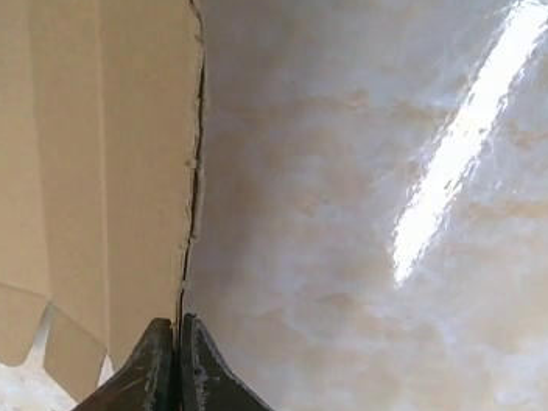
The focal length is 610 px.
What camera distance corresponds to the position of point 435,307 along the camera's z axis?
0.281 meters

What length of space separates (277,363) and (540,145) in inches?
6.10

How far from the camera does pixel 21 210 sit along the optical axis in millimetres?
291

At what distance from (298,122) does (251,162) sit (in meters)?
0.027

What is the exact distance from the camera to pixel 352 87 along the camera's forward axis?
247 mm

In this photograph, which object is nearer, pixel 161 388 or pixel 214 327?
pixel 161 388

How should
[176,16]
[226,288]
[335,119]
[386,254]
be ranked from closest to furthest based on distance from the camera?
1. [176,16]
2. [335,119]
3. [386,254]
4. [226,288]

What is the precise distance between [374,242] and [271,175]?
0.053m

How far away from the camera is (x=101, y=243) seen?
0.281 metres

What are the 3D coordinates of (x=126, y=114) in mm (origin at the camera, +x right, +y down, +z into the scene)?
(-61, -37, 249)

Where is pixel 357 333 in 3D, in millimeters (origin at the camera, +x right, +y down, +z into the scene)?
(39, 61, 293)

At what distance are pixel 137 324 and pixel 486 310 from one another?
158 millimetres

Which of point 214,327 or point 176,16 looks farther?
point 214,327

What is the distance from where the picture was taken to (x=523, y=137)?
0.804 ft

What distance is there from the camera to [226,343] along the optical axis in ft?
1.011

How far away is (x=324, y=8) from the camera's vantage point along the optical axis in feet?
0.777

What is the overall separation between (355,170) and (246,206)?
5.0cm

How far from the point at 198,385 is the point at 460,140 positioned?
18.1 cm

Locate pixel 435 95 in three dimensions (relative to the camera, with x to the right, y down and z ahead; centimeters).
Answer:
(6.0, -4.1, 24.3)

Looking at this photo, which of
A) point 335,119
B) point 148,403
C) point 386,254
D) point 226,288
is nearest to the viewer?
point 148,403

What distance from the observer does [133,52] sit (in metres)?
0.238

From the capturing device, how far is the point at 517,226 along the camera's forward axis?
259mm

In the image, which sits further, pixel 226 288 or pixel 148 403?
pixel 226 288
